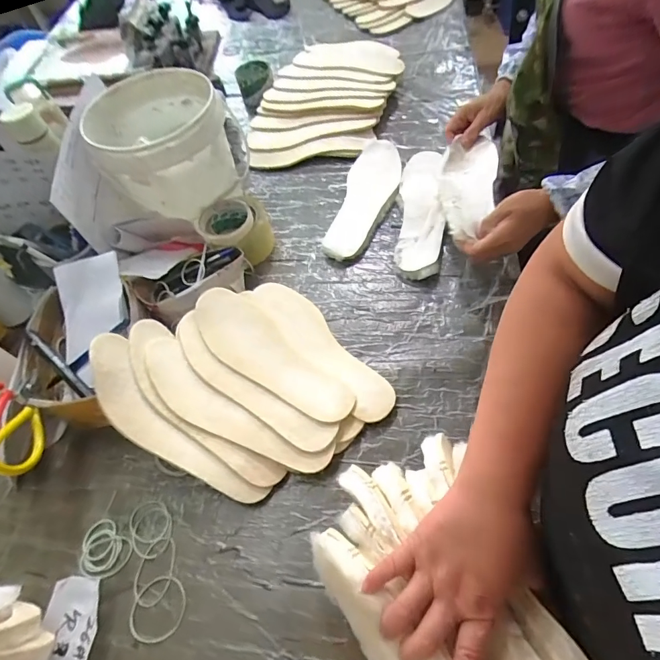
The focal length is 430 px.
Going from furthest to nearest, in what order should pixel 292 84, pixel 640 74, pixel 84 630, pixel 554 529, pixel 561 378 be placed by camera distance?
pixel 292 84 → pixel 640 74 → pixel 84 630 → pixel 561 378 → pixel 554 529

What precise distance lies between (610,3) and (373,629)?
661mm

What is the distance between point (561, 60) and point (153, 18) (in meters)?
0.861

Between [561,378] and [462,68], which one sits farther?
[462,68]

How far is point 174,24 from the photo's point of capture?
96.2 centimetres

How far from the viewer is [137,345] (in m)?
0.532

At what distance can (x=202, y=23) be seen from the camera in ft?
4.045

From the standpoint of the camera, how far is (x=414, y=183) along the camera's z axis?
703 millimetres

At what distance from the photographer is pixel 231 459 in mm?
499

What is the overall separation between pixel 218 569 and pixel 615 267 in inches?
18.64

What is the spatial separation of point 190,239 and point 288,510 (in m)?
0.465

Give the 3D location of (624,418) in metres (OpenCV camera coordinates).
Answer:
(0.149, 0.045, 0.216)

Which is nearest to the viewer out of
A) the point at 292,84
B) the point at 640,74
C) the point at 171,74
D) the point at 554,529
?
the point at 554,529

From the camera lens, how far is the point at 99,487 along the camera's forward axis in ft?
1.745

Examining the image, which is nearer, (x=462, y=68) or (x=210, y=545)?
(x=210, y=545)

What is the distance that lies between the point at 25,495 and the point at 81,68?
101.2cm

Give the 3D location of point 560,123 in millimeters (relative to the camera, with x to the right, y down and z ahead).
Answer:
(331, -297, 611)

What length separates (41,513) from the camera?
0.527 meters

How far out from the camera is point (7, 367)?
56.5 centimetres

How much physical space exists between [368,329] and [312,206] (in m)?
0.284

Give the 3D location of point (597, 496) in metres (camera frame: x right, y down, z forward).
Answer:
(0.140, 0.087, 0.224)

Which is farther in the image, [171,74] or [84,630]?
[171,74]

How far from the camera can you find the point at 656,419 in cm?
20.3
